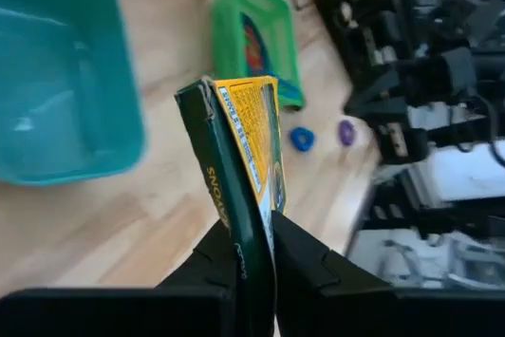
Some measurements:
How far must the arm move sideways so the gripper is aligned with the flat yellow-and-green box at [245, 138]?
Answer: 0.5 centimetres to the left
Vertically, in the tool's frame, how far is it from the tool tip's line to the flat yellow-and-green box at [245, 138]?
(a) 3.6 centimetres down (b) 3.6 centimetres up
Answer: b
